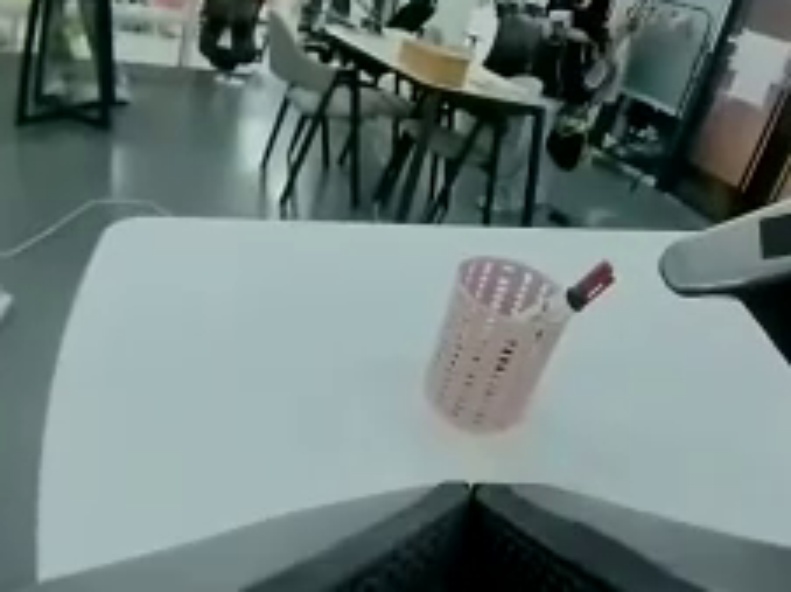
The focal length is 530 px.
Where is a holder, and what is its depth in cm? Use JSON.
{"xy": [488, 348], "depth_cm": 33.9}
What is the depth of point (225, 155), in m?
2.57
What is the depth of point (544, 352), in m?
0.35
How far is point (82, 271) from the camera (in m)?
1.45
